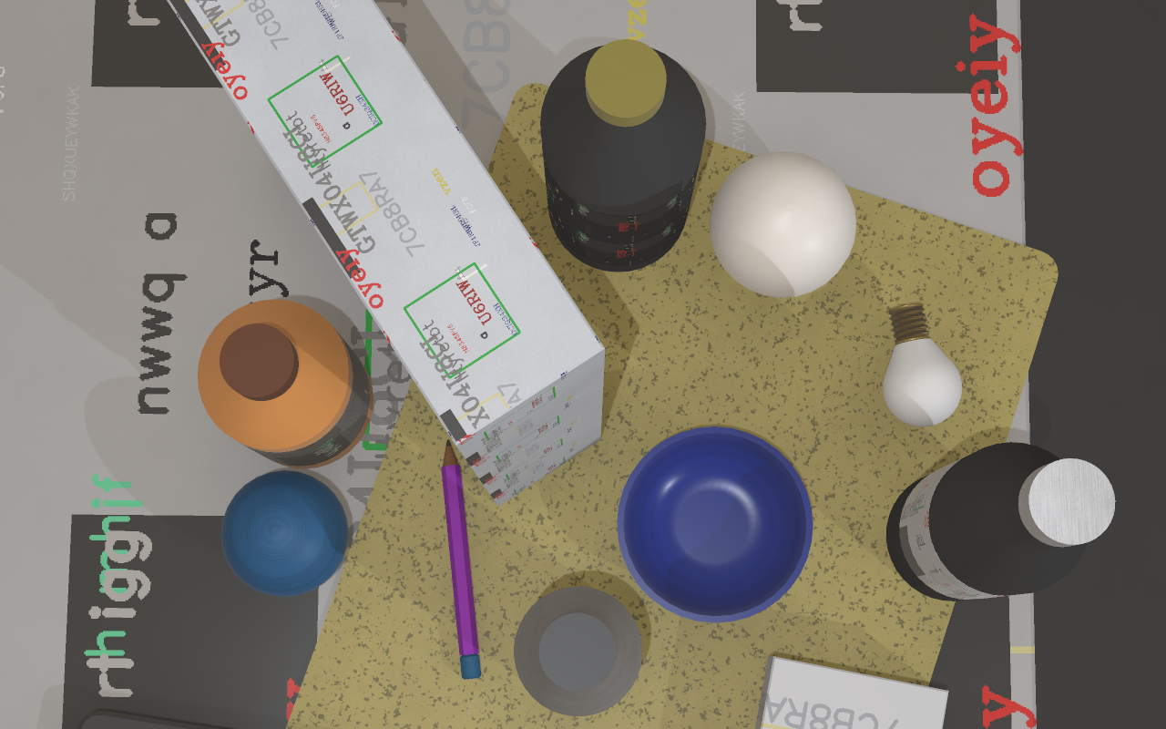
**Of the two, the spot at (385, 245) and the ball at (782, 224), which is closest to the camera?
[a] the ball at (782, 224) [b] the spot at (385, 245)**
b

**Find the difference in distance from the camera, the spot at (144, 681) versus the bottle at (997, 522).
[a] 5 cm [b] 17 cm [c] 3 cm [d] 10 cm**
b

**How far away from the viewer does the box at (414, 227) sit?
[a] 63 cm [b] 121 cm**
a

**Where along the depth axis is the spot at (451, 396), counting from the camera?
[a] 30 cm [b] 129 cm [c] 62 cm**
c

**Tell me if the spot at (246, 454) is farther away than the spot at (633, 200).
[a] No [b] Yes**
b

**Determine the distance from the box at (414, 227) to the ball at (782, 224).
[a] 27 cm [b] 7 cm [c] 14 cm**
a

